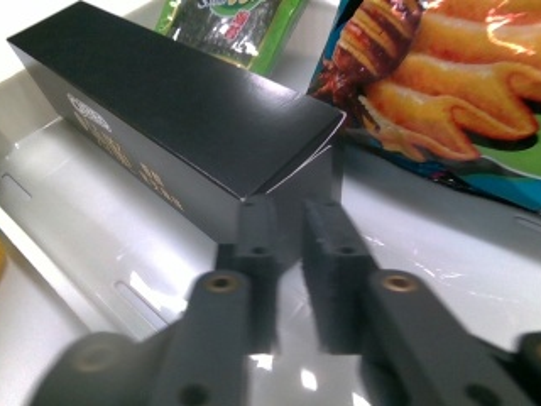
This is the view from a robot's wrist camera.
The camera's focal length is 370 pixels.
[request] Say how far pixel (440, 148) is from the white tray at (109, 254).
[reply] 0.144 metres.
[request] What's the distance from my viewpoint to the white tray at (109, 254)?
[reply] 0.163 metres.
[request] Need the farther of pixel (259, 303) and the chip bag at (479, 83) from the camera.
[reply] The chip bag at (479, 83).
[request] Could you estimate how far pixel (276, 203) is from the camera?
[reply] 0.101 metres.
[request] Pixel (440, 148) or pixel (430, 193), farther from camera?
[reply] Pixel (430, 193).
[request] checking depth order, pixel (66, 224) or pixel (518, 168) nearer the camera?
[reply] Pixel (518, 168).
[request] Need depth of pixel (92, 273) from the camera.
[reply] 0.157 metres.
